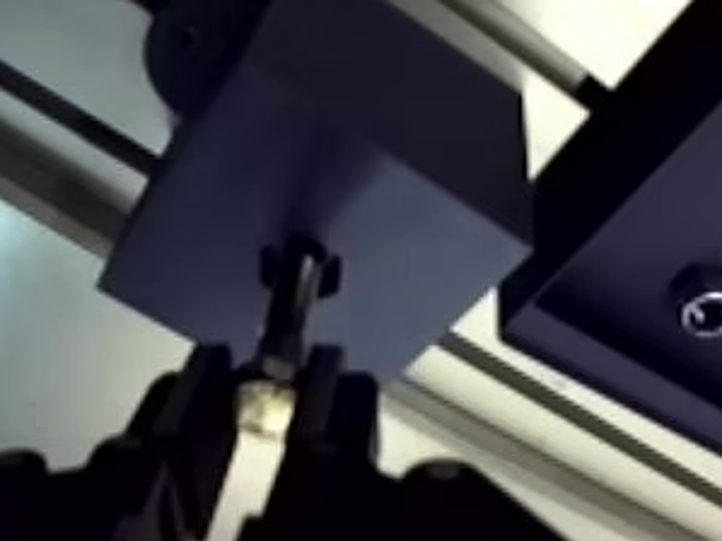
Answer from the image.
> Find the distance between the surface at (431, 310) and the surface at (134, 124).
115 millimeters
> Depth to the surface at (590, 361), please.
272 millimeters
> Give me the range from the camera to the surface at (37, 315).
309 millimeters
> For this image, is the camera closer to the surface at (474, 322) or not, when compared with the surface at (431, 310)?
No
